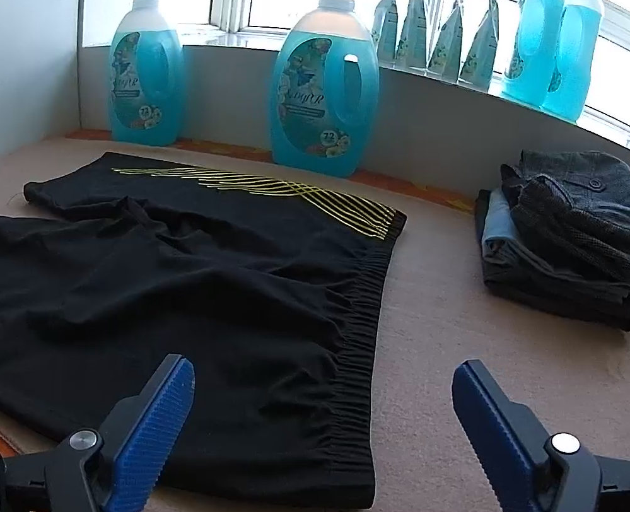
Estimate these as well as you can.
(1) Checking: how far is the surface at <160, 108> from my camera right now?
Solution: roughly 626 millimeters
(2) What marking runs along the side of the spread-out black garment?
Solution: Thin yellow curving lines
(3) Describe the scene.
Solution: A black garment with a gathered waistband is spread on a pale pinkish surface, with a stack of folded dark clothes to its right. Bottles of blue liquid stand behind it and on the windowsill, next to some upright pouches. Two blue ridged gripper fingers reach in from the bottom of the view.
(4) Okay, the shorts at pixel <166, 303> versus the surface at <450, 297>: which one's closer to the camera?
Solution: the shorts at pixel <166, 303>
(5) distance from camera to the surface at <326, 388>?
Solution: roughly 244 millimeters
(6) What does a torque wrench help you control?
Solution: How tightly a fastener is turned
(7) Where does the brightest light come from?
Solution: The windows at the back
